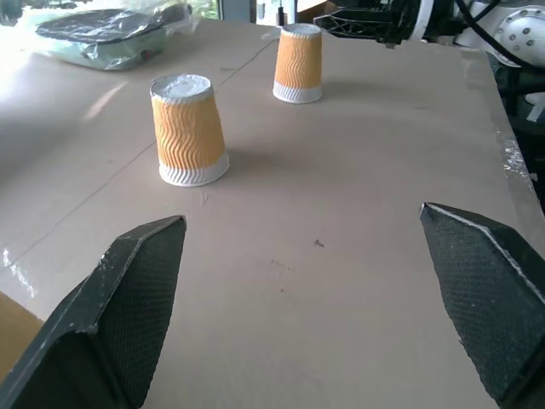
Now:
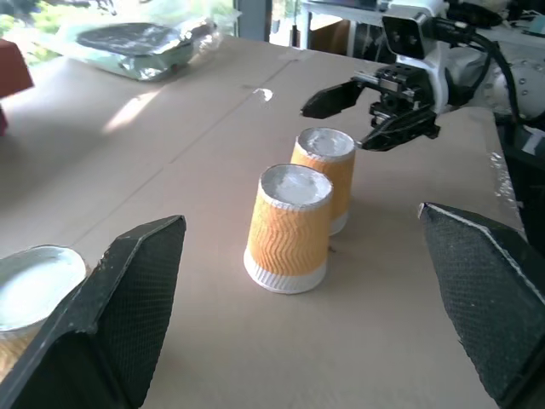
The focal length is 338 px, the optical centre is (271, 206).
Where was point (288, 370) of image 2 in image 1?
[267, 392]
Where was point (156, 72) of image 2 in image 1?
[123, 59]
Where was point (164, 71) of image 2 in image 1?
[133, 58]
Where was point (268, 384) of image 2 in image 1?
out of view
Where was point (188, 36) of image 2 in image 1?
[158, 18]
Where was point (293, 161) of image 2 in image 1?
hidden
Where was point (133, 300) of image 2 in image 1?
on the gripper
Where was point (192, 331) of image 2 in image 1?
hidden
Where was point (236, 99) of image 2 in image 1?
[213, 83]
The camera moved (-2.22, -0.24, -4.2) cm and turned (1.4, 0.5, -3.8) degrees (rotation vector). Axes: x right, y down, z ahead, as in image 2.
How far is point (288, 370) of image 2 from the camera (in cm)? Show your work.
Same point in image 1: (267, 392)
Lens distortion: small
Corrected for the turn = (267, 392) rotated by (-1.4, -0.5, 3.8) degrees = (251, 402)
Shift in x = 251 - 288 = -37 px
Pixels from centre = 251 - 271 = -20 px
Depth = (focal length * move right - pixels from centre * move ahead) / shift = (338 * (-2.22) - (-20) * (-4.2)) / (-37) = (-750.36 - 84) / (-37) = -834.36 / (-37) = 22.6 cm
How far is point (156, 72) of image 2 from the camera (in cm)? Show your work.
Same point in image 1: (123, 59)
Lens distortion: small
Corrected for the turn = (123, 59) rotated by (-1.4, -0.5, 3.8) degrees = (131, 59)
Shift in x = 131 - 156 = -25 px
Pixels from centre = 131 - 271 = -140 px
Depth = (focal length * move right - pixels from centre * move ahead) / shift = (338 * (-2.22) - (-140) * (-4.2)) / (-25) = (-750.36 - 588) / (-25) = -1338.36 / (-25) = 53.5 cm
